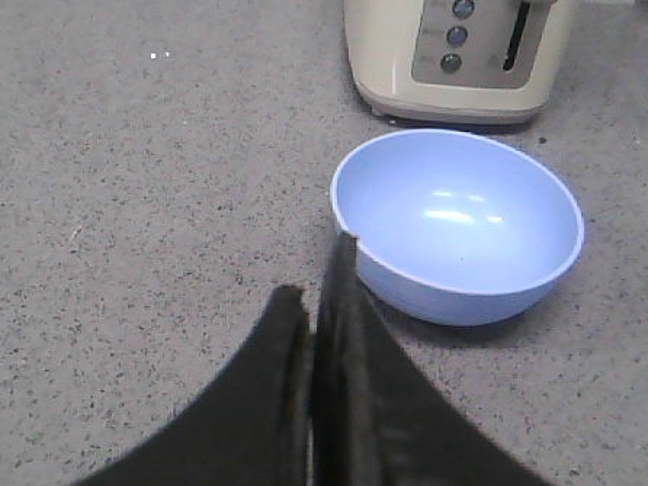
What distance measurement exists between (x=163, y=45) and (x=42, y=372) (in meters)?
0.33

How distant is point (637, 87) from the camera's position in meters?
0.60

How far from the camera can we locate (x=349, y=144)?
1.651ft

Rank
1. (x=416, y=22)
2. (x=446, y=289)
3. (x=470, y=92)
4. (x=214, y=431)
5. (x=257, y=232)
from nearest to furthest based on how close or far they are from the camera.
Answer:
(x=214, y=431) < (x=446, y=289) < (x=257, y=232) < (x=416, y=22) < (x=470, y=92)

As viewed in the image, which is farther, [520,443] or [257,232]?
[257,232]

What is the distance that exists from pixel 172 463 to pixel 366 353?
3.4 centimetres

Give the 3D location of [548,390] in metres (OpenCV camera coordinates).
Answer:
(0.111, 0.073, 0.363)

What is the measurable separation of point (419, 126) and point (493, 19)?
100 mm

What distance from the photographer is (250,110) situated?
524 millimetres

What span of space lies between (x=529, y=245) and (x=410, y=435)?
0.34 meters

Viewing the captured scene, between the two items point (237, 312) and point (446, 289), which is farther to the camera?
point (237, 312)

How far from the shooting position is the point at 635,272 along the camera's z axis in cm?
43.1

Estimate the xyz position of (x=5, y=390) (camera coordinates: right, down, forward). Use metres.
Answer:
(-0.147, 0.068, 0.339)

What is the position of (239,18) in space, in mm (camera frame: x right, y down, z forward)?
(-78, -206, 637)

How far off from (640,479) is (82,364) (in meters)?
0.26

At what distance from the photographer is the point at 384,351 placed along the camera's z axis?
3.85 inches

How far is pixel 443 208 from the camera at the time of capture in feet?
1.42

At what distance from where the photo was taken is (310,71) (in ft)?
1.88

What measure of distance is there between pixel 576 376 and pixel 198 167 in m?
0.26

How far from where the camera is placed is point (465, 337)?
1.258 feet

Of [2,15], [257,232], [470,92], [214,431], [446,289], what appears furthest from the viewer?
[2,15]

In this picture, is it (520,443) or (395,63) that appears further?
(395,63)

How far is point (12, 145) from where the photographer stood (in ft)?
1.55
